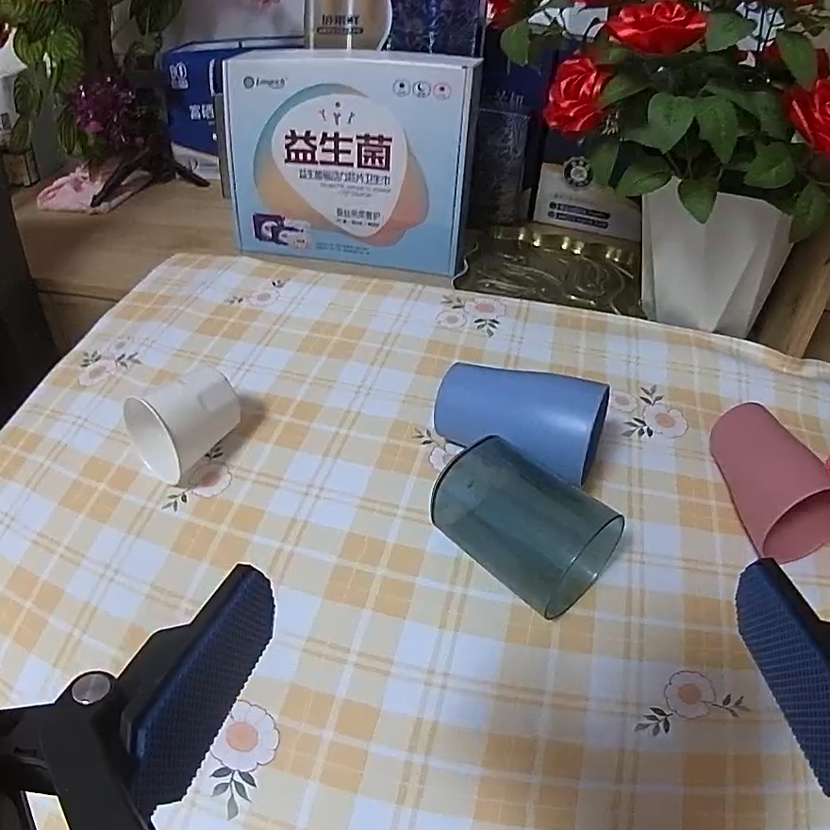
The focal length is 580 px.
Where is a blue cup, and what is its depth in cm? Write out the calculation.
Position in the image: (521, 420)
Edge pixels: (438, 390), (600, 437)
Size in pixels = sqrt((600 - 438)^2 + (437 - 390)^2) = 169 px
Physical size ≈ 11.0 cm
Depth = focal length * physical size / size in pixels = 580 * 11.0 / 169 = 37.8 cm
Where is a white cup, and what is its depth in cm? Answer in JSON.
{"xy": [181, 422], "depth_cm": 32.7}
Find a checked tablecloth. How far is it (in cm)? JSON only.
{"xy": [412, 764], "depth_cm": 24.3}
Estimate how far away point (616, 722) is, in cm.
27.2
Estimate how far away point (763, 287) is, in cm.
51.8
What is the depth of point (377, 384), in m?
0.452
